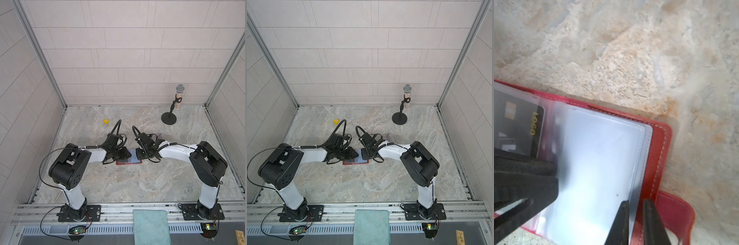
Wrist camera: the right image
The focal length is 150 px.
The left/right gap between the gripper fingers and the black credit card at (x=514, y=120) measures 9.2 centimeters left.
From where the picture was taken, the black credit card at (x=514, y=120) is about 12.0 centimeters away.
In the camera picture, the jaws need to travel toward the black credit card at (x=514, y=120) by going up.
